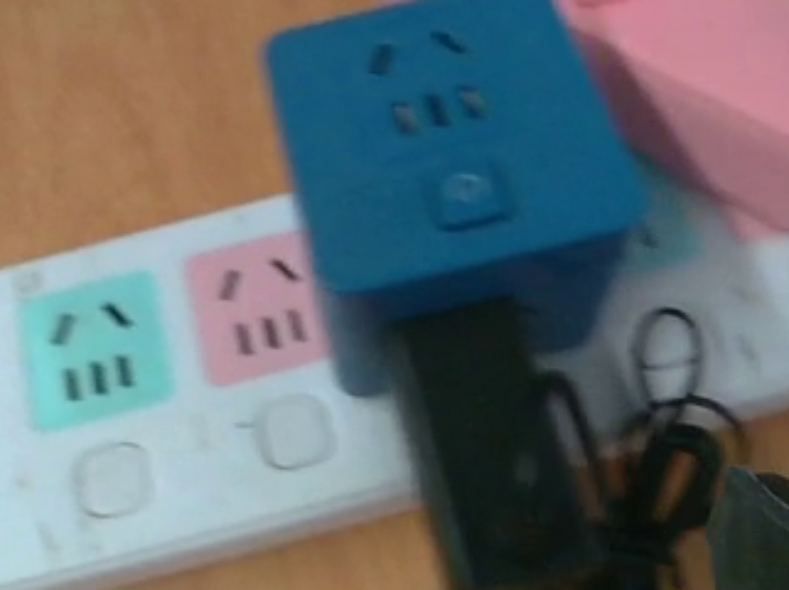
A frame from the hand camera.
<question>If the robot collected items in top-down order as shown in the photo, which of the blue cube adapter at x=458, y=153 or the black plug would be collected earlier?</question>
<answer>the blue cube adapter</answer>
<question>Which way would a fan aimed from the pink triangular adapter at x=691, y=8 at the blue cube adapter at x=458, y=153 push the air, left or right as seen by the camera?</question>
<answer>left</answer>
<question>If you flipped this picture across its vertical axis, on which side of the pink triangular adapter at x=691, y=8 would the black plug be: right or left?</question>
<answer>right</answer>
